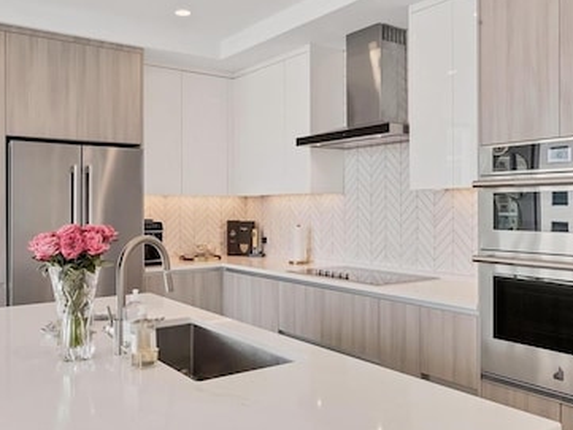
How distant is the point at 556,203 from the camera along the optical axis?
2306 mm

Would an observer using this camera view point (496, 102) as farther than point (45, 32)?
No

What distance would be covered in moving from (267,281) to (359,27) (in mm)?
1785

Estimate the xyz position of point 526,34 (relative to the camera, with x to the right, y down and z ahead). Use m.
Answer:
(1.00, -0.75, 2.41)

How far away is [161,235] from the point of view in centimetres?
461

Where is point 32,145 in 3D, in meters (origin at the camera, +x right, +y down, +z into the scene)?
(-1.62, -0.45, 3.66)

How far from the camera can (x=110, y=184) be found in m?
3.98

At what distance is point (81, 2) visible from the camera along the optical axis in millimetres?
3619

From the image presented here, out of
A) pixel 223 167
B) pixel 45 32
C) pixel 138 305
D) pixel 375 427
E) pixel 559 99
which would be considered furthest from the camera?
pixel 223 167

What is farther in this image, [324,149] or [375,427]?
[324,149]

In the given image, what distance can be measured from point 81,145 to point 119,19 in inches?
35.9

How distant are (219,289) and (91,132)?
4.89ft

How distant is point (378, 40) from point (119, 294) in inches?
97.9

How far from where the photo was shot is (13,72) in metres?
3.62

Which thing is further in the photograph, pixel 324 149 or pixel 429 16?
pixel 324 149

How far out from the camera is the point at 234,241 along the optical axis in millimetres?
5005

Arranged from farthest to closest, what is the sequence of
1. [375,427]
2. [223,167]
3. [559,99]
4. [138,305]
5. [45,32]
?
[223,167]
[45,32]
[559,99]
[138,305]
[375,427]

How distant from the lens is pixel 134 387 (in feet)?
4.88

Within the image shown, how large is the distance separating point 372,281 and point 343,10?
63.0 inches

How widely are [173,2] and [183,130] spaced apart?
120cm

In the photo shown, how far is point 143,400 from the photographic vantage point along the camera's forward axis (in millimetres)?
1390

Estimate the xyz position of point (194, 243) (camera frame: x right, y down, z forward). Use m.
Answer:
(-0.79, 0.24, 4.97)

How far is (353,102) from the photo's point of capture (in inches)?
152
